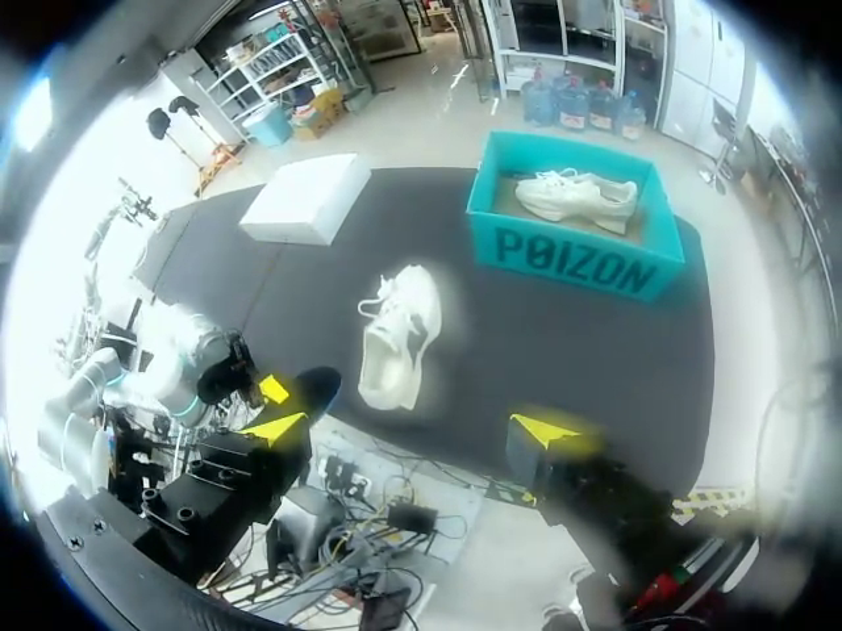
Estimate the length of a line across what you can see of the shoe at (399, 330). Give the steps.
Physical size ~ 25.4 cm
Opposite edges: (399, 272), (399, 406)
Size in pixels = 406 - 272 = 134 px
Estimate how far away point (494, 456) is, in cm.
42.5
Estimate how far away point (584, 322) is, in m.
0.458
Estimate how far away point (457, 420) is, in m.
0.468
